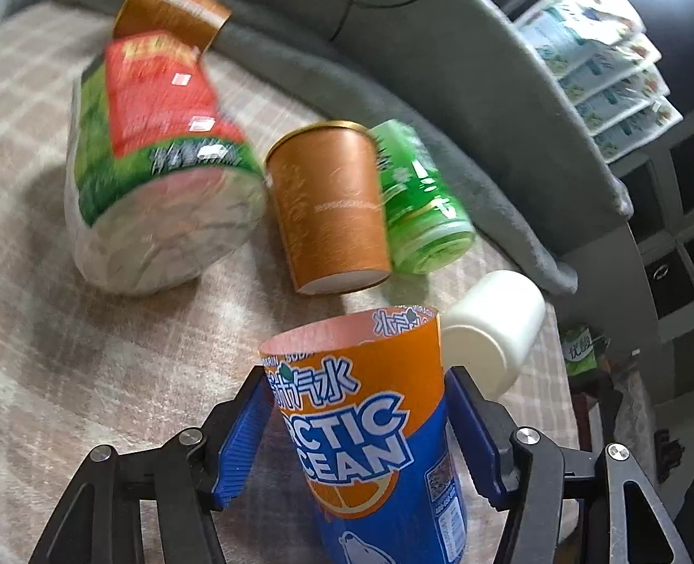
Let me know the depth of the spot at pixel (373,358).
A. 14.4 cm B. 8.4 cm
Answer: B.
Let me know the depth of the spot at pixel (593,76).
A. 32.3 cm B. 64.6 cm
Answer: A.
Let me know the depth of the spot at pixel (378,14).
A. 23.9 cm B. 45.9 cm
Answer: A.
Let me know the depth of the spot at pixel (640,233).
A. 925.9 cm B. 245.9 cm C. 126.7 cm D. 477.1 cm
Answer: C.
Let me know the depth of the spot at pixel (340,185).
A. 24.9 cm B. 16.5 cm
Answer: B.
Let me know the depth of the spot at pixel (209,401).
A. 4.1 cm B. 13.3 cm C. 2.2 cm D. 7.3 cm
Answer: B.
